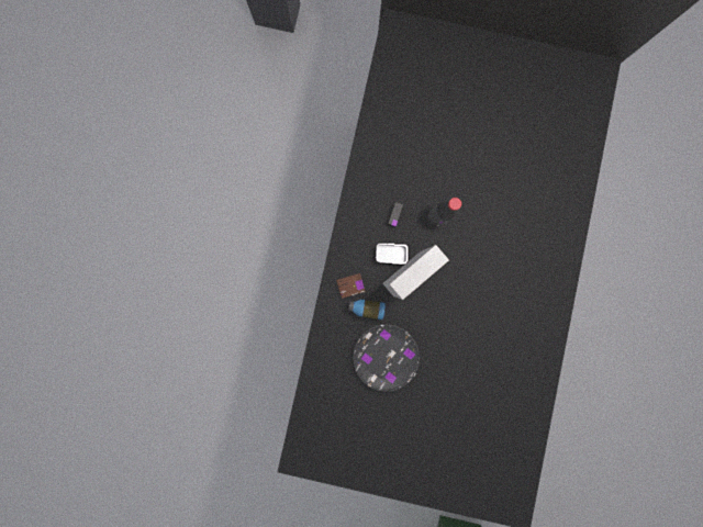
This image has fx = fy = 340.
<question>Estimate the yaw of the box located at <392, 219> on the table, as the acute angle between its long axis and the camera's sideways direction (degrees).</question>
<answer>71</answer>
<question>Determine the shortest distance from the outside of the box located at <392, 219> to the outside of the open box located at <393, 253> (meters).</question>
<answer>0.058</answer>
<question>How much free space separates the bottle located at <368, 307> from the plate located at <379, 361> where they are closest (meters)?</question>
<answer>0.017</answer>
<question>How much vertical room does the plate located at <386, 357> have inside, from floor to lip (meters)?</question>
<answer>0.015</answer>
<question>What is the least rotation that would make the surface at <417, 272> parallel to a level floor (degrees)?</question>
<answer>0</answer>
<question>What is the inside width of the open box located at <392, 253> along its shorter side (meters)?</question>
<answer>0.052</answer>
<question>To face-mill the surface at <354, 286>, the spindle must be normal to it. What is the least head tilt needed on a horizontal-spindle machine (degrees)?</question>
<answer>89</answer>
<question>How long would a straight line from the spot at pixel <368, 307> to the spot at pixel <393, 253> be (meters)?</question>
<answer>0.191</answer>
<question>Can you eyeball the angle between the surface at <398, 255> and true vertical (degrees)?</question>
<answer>89</answer>
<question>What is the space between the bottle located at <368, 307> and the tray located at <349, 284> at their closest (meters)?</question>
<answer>0.018</answer>
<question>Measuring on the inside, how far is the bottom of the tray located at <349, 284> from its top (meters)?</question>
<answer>0.008</answer>
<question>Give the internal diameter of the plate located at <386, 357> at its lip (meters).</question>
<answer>0.194</answer>
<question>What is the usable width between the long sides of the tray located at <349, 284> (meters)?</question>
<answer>0.052</answer>
